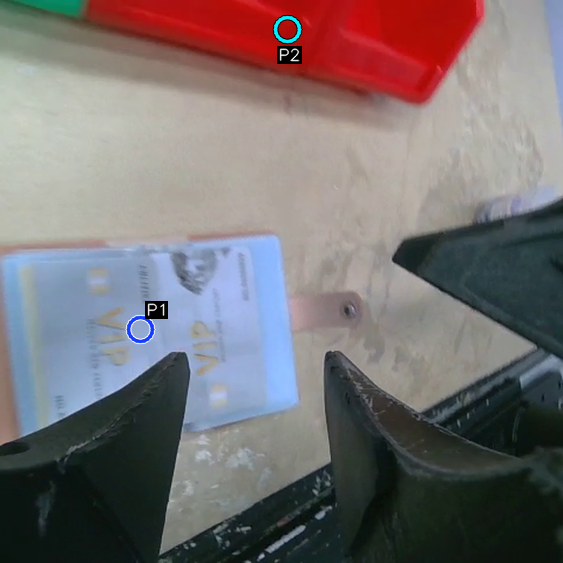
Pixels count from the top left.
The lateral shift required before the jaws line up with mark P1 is 0.058m to the left.
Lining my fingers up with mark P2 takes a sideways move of 0.013m to the right.
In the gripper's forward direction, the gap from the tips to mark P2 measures 0.181m.
